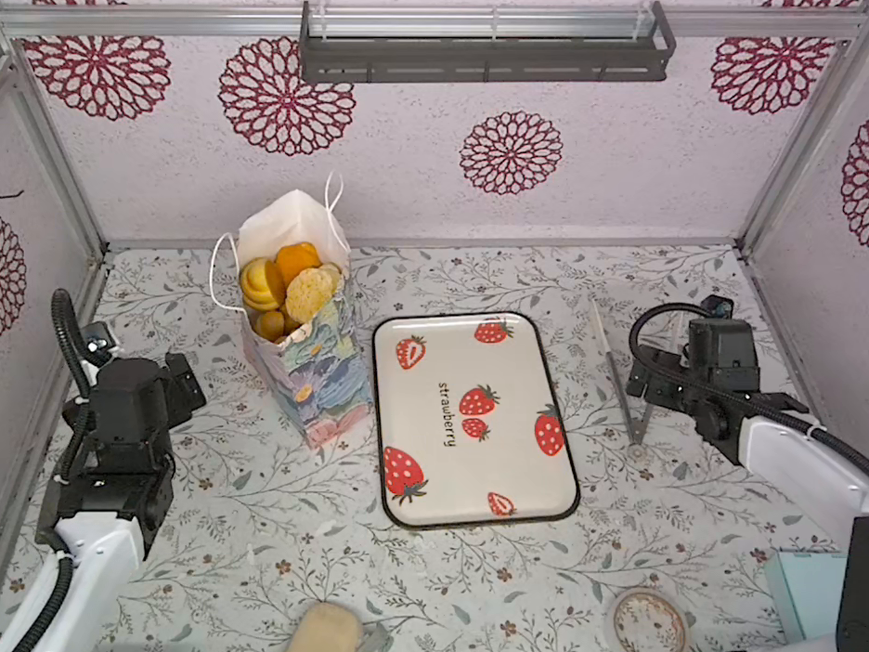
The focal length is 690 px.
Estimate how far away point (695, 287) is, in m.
1.191
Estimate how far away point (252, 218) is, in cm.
89.8
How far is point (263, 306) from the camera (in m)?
0.937
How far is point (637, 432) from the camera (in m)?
0.981
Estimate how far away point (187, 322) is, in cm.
113.5
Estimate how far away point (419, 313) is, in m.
1.150
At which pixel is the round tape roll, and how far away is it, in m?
(647, 631), 0.832 m
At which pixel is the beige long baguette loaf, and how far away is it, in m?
(319, 647), 0.792 m
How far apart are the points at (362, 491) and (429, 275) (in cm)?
41.5
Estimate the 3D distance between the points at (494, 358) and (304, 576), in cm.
43.0
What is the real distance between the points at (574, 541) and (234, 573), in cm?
43.9
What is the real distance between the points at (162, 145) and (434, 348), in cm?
55.0
